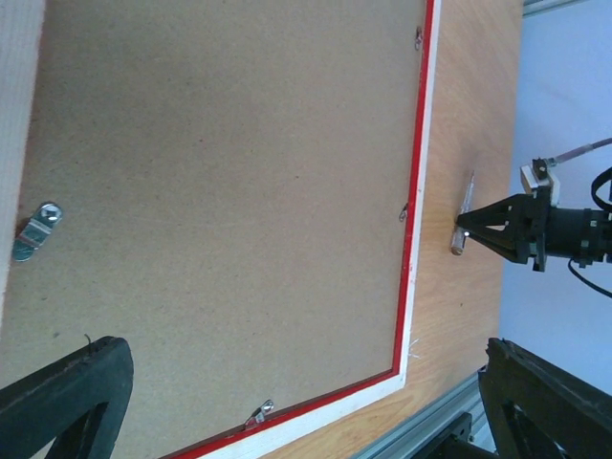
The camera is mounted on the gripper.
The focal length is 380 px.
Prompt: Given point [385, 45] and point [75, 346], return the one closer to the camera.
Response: Point [75, 346].

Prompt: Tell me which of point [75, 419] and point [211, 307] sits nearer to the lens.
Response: Point [75, 419].

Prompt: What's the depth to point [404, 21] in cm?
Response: 33.9 cm.

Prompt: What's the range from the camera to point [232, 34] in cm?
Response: 19.8 cm.

